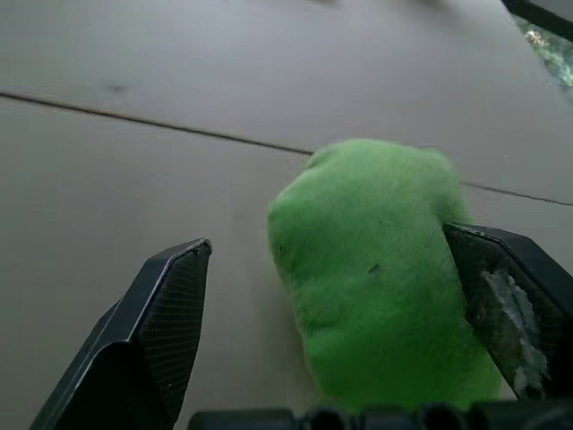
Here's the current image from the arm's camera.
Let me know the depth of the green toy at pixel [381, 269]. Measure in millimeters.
95 mm

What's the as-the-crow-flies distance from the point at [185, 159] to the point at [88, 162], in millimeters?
39 mm

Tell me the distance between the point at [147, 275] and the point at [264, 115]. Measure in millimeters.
134 mm

